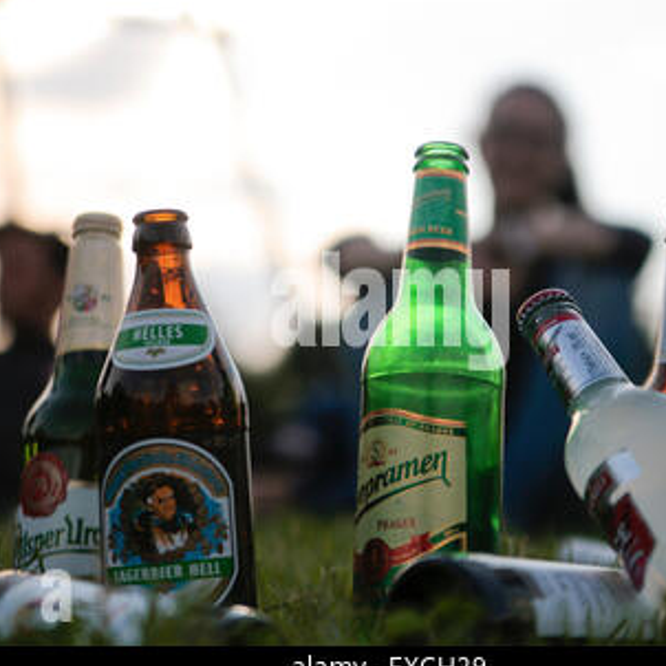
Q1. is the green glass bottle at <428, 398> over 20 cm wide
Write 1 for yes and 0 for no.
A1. 0

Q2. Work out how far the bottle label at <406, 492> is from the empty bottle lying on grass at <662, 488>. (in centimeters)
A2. 13.3 cm

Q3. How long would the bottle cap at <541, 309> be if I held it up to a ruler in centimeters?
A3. 2.9 cm

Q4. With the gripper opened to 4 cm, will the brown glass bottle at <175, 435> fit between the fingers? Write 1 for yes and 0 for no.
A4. 0

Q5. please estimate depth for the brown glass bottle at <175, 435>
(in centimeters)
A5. 66.9 cm

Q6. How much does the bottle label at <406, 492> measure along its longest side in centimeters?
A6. 8.5 cm

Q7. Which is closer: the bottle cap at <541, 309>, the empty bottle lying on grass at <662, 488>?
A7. The empty bottle lying on grass

